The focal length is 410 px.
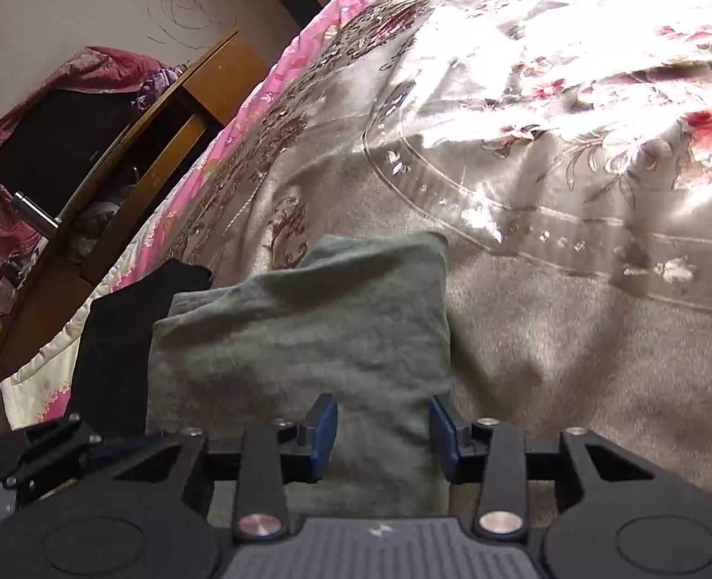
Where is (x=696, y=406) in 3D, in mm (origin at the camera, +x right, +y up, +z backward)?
(127, -43, -109)

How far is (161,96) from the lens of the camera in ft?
3.569

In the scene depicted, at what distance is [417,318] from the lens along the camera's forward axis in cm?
18.1

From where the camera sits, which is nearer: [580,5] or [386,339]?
[386,339]

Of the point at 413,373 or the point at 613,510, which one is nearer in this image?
the point at 613,510

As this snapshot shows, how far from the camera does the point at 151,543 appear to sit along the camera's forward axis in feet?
0.154

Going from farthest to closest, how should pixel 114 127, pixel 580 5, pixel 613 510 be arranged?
pixel 114 127 → pixel 580 5 → pixel 613 510

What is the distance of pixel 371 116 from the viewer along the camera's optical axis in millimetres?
377

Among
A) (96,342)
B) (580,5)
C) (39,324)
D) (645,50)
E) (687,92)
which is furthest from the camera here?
(39,324)

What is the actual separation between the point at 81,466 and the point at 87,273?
40.82 inches

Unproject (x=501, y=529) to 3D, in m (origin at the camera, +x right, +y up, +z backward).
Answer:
(0.022, -0.037, -0.052)

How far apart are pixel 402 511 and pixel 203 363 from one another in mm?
147

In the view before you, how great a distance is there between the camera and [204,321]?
0.785 ft

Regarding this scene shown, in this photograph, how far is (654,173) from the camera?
0.544ft

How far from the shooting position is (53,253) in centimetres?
93.0

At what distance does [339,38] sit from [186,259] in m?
0.571

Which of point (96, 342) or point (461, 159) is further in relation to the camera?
point (96, 342)

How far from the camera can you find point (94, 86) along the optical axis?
1.207m

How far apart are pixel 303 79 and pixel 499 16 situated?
0.366 metres

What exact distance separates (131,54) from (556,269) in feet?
5.861

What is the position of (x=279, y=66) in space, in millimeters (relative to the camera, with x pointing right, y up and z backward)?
(-188, 526, -858)

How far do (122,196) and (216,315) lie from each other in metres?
1.106

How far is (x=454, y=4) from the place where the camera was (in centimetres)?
47.4
